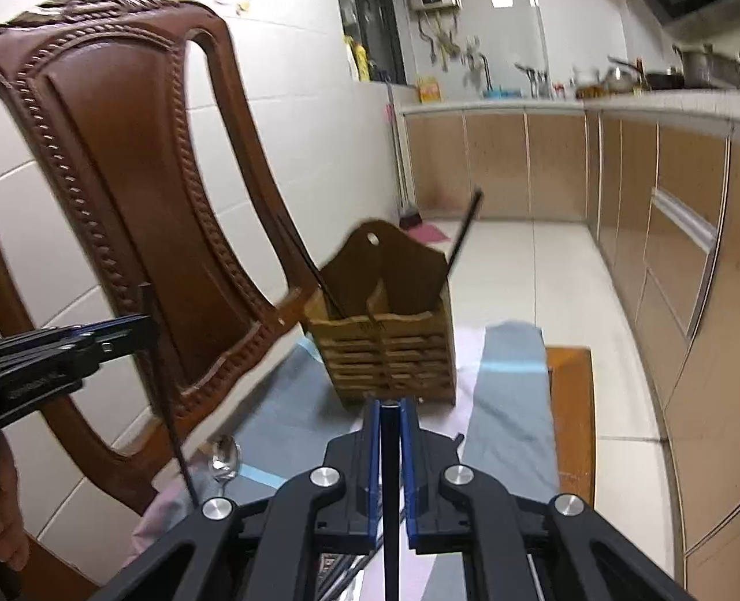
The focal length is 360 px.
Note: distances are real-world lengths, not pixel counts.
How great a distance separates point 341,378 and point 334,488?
0.324 meters

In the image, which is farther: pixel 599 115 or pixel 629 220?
pixel 599 115

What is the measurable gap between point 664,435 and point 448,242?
1537 mm

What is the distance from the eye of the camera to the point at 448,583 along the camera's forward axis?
200 millimetres

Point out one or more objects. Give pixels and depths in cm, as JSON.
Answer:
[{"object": "holder", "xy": [391, 353], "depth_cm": 35.8}, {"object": "metal spoon", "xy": [227, 459], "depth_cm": 35.6}, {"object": "carved wooden chair", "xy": [126, 174], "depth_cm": 28.8}]

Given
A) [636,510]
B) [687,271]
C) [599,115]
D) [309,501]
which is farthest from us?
[599,115]

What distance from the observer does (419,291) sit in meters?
0.375

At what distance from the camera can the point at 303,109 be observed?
1.163 m

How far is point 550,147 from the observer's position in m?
1.781

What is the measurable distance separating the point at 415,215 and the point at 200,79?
1.513 m

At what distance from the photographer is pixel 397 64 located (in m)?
2.230

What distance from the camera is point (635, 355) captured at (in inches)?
35.40

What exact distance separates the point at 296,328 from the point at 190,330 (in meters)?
0.209

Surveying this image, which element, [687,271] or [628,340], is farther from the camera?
[628,340]

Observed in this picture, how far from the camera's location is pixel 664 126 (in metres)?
0.599

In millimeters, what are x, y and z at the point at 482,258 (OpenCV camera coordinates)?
(559, -212, 1716)

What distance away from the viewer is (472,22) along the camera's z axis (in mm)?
1902

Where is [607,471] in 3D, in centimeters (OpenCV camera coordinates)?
(54.3, 39.2, 61.4)
